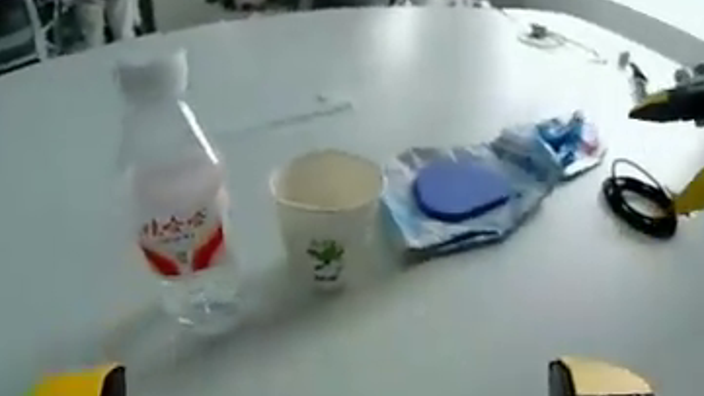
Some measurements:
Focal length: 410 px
For someone standing behind the camera and facing the same way, is the blue disc to their left or right of the bottle @ (174,170)? Return JSON.
Answer: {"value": "right"}
Is the bottle @ (174,170) lost if only the right half of the frame is kept? Return JSON.
Answer: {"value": "yes"}
Someone told to hand over the left one of the blue disc and the white paper cup, as seen in this photo, gives the blue disc. Was that wrong? Return JSON.
Answer: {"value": "yes"}
